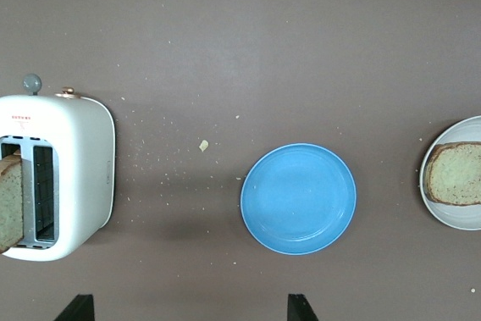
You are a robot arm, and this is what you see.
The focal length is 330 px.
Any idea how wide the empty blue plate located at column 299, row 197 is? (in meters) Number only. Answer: 0.200
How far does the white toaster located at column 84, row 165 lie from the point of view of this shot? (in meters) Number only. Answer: 0.438
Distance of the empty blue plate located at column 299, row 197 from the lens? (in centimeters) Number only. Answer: 57.9
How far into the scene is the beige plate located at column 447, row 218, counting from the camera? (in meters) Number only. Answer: 0.571
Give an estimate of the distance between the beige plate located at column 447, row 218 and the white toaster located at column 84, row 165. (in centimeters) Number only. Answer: 60.6
